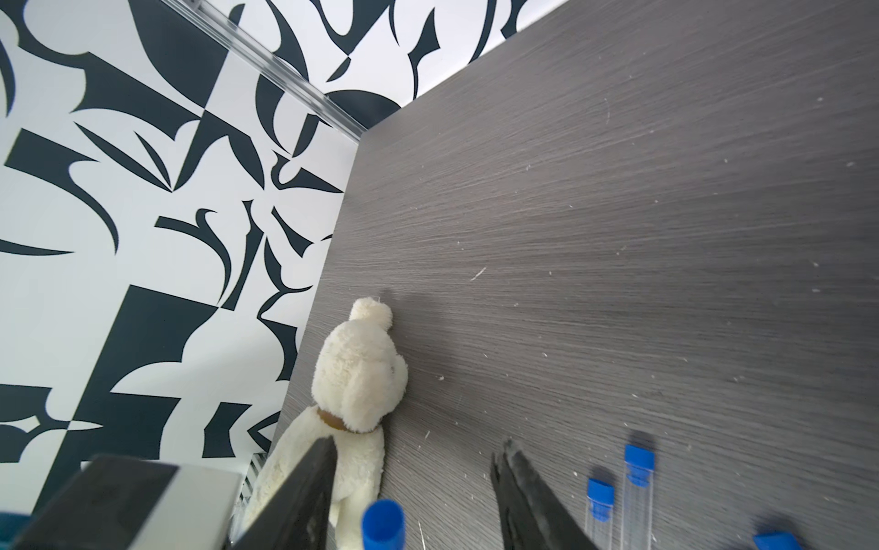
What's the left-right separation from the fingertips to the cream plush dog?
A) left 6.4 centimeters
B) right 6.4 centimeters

A

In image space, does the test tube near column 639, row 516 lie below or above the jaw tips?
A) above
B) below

B

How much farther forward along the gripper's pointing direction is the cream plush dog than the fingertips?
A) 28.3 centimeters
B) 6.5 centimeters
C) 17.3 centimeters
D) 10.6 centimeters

C

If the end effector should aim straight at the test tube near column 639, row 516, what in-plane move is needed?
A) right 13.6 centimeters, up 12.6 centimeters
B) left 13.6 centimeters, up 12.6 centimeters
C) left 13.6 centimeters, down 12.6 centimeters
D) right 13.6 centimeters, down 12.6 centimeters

D

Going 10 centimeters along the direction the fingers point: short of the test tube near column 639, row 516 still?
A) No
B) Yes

A

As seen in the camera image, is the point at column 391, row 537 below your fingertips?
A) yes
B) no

A

